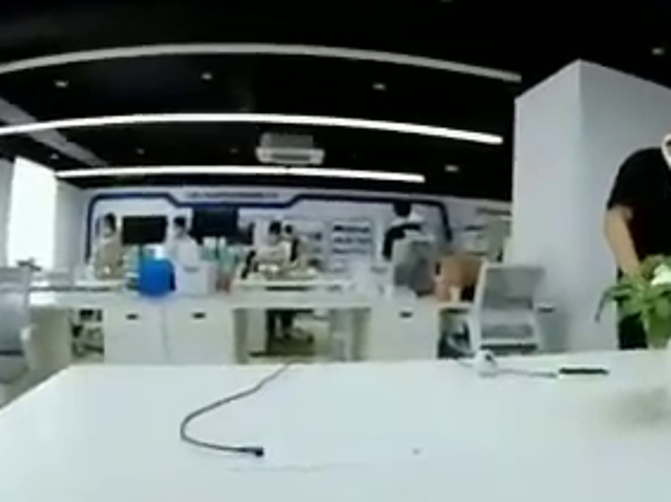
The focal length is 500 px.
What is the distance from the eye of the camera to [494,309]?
2823 mm

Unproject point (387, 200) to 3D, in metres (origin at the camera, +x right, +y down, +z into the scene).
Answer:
(0.506, -0.502, 4.932)

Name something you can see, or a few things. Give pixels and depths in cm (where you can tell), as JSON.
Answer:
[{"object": "table", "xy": [399, 493], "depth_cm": 48.0}, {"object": "cable", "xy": [188, 420]}]

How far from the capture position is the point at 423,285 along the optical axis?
3.398 m

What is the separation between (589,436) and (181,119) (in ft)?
15.426

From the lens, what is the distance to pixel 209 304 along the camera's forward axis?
106.15 inches

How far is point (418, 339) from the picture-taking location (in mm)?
2856

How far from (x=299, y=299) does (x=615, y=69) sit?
2.680 m

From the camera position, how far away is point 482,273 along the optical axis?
2808 mm

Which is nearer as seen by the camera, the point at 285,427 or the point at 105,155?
the point at 285,427

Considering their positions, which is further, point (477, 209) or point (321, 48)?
point (477, 209)

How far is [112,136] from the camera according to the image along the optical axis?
5025 millimetres

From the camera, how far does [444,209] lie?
4.830 m

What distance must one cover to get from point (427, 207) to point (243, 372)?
158.58 inches

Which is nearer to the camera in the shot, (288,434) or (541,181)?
(288,434)

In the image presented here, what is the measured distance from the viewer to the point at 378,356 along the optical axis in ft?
9.388

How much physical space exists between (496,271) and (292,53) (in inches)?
83.00

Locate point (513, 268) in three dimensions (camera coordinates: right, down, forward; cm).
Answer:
(105.3, 10.1, 284.5)
